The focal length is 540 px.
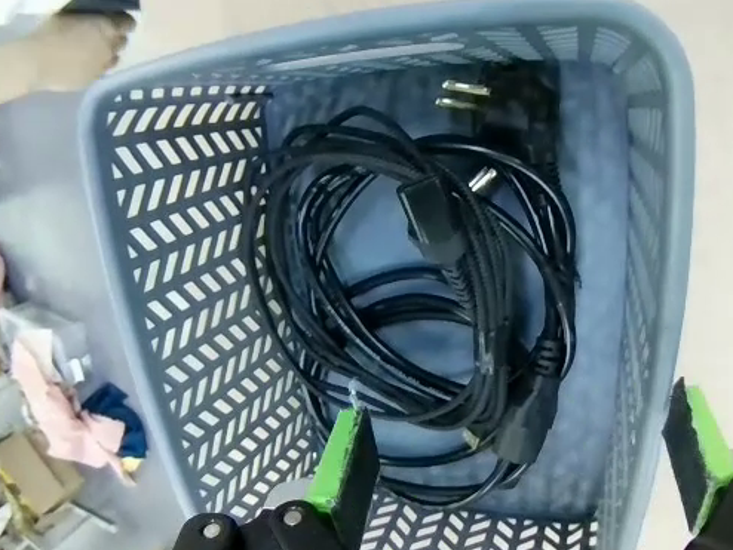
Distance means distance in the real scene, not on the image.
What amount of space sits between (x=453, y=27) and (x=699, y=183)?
0.164 meters

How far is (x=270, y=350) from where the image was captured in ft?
1.073

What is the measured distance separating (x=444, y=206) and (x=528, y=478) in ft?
0.626

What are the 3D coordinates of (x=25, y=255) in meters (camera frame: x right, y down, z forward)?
(-1.575, -0.075, 2.143)

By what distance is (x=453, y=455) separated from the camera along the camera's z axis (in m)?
0.320

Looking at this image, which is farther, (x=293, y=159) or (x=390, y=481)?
(x=390, y=481)

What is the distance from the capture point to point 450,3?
0.410ft

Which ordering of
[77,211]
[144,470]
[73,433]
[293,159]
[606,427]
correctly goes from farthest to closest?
[144,470] → [73,433] → [77,211] → [606,427] → [293,159]

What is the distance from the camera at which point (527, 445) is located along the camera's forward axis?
0.772ft

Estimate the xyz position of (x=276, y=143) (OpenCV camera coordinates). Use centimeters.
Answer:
(-5.3, -7.7, 30.5)

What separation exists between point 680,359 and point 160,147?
28.6cm

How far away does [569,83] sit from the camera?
0.228m

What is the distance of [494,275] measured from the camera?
0.242 m

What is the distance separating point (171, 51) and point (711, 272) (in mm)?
348

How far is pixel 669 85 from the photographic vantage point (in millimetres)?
111

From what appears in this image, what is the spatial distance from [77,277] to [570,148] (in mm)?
2166

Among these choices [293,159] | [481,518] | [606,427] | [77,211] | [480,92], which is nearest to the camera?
[480,92]

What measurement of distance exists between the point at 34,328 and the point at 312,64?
88.38 inches

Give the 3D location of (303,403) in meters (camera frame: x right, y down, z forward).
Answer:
(-0.043, 0.089, 0.361)

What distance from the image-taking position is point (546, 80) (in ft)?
0.752

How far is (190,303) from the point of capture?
26.4cm

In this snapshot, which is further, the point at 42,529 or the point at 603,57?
the point at 42,529

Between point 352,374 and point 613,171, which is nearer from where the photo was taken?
point 613,171
